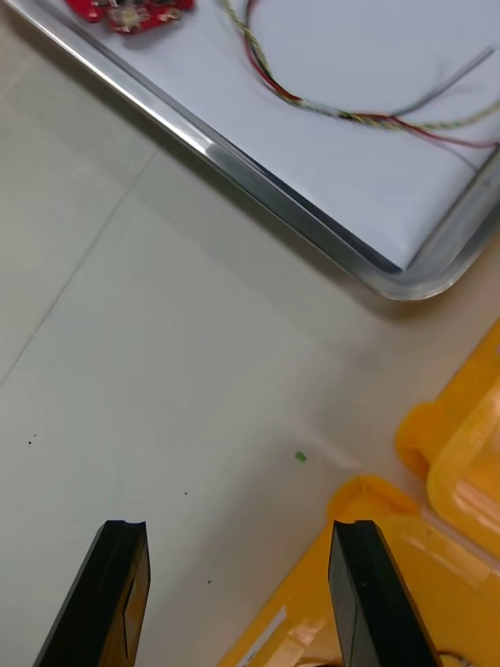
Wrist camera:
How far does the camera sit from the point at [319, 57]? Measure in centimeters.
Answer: 25.0 cm
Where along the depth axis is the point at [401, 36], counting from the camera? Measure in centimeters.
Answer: 24.9 cm
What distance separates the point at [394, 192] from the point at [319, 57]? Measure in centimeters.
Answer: 9.4 cm
